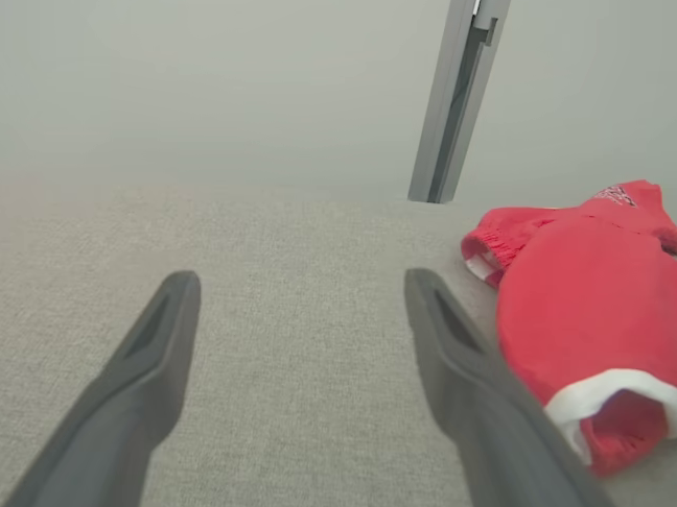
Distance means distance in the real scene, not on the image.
range pixel column 314, row 368 to pixel column 107, row 447: 21 cm
range pixel column 39, row 339 to pixel column 10, row 18: 61 cm
range pixel column 657, row 2 to pixel column 639, row 122: 16 cm
pixel column 10, row 18 distance from viewpoint: 66 cm
pixel column 107, row 447 camera range: 7 cm
viewer distance to pixel column 314, row 368: 27 cm
depth of pixel column 340, row 429: 24 cm
